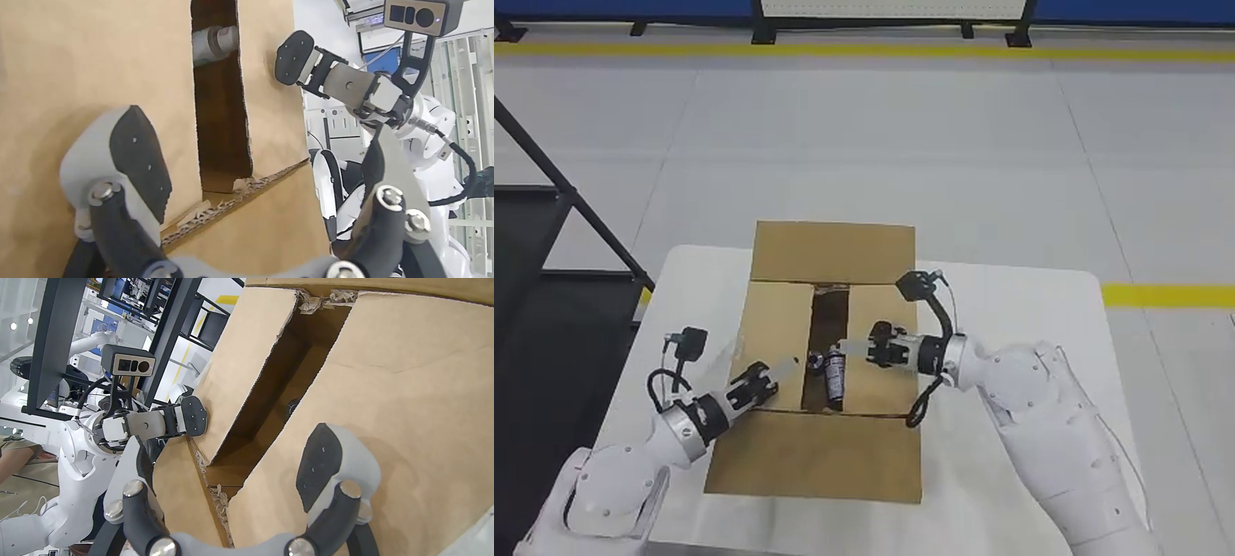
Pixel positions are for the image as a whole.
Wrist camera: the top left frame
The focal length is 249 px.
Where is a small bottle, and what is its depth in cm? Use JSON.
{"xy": [213, 42], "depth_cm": 28.1}
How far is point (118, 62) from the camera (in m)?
0.119
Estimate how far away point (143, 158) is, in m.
0.105
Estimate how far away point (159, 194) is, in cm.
10.7
